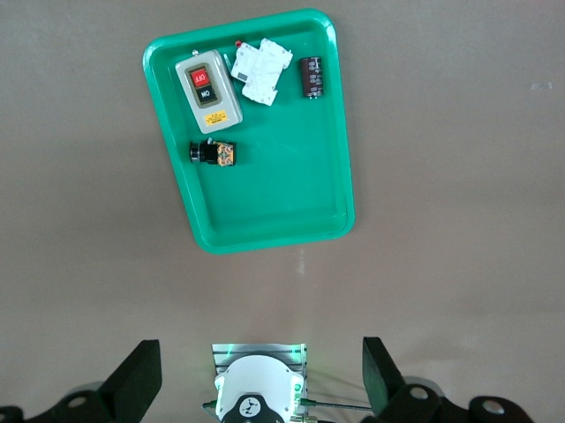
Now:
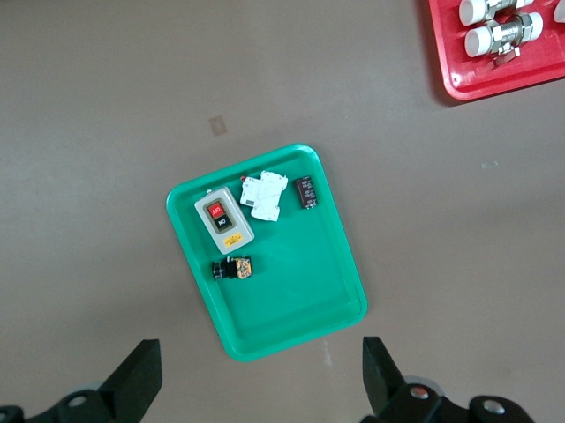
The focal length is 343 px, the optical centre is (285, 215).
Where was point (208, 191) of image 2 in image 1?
[194, 53]
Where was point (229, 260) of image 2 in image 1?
[211, 142]
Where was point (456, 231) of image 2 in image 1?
[475, 159]
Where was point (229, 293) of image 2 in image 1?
[206, 180]
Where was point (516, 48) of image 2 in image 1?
out of view
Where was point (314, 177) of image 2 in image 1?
[325, 60]
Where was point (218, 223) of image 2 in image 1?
[201, 94]
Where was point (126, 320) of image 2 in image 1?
[93, 188]
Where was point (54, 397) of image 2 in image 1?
[19, 252]
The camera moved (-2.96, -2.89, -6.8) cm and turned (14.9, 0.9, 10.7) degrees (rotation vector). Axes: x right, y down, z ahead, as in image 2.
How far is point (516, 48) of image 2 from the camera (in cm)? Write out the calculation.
In image 1: out of view, so can't triangulate
Depth ~ 52.7 cm
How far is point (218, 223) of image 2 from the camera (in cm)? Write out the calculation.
In image 1: (201, 94)
Lens distortion: small
With the camera's turn undone = (201, 94) rotated by (-14.9, -0.9, -10.7) degrees = (187, 204)
Shift in x = 187 - 218 = -31 px
Pixels from centre = 187 - 285 = -98 px
Depth = (focal length * move right - pixels from centre * move ahead) / shift = (343 * (-2.96) - (-98) * (-6.8)) / (-31) = (-1015.28 - 666.4) / (-31) = -1681.68 / (-31) = 54.2 cm
